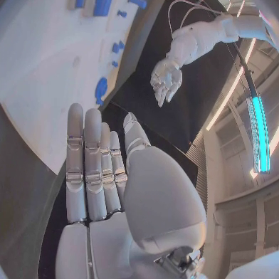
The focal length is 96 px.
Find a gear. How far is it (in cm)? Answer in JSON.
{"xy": [100, 91], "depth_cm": 26.5}
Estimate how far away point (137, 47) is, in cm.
42.4
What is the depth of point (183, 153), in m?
1.34
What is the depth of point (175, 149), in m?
1.19
